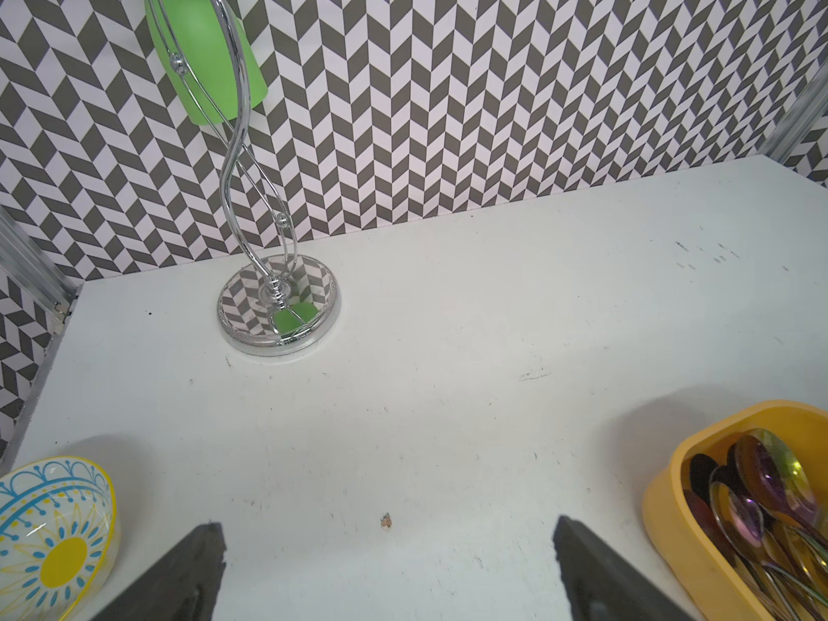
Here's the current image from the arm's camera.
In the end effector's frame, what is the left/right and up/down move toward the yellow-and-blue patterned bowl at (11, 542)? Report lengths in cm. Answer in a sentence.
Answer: Move the gripper 28.0 cm left and 16.8 cm down.
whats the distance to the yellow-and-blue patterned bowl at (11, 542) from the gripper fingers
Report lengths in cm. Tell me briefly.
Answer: approx 34.4 cm
